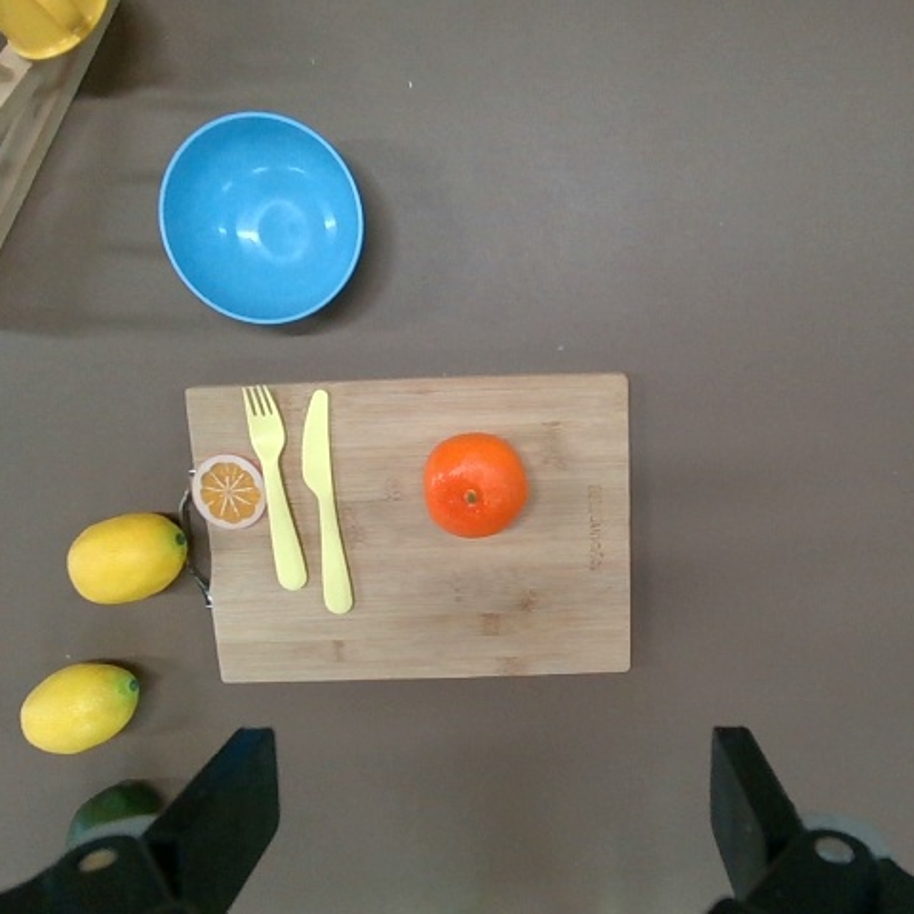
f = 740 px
**Question:** After mirroring the image left-to-right, on which side of the gripper, right or left, would the pale yellow plastic knife @ (x=318, y=467) sit?
[A] right
[B] left
**Answer:** [A] right

**Question:** Suppose someone pokes the pale yellow plastic knife @ (x=318, y=467) so it slides left in the picture; does it go toward the centre or away from the centre of the frame?
[A] toward the centre
[B] away from the centre
**Answer:** [B] away from the centre

